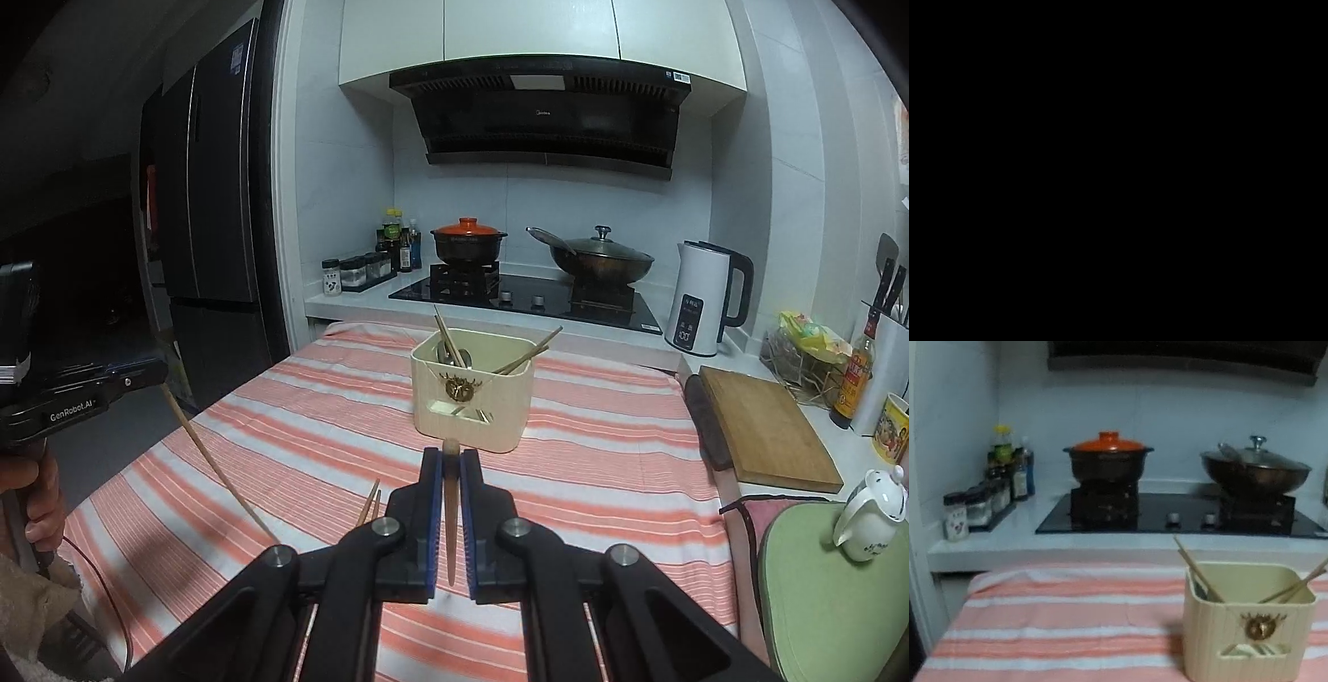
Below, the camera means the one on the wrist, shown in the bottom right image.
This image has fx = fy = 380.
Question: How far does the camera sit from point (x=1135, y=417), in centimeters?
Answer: It's 130.2 centimeters away.

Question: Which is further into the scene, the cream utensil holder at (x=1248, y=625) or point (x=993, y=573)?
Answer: My answer is point (x=993, y=573).

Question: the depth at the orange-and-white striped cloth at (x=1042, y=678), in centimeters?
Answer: 47.0 centimeters from the camera.

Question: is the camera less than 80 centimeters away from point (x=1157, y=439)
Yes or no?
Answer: No.

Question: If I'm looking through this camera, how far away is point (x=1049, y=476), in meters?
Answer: I'd say 1.361 meters.

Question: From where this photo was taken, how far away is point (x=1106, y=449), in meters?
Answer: About 0.996 meters.

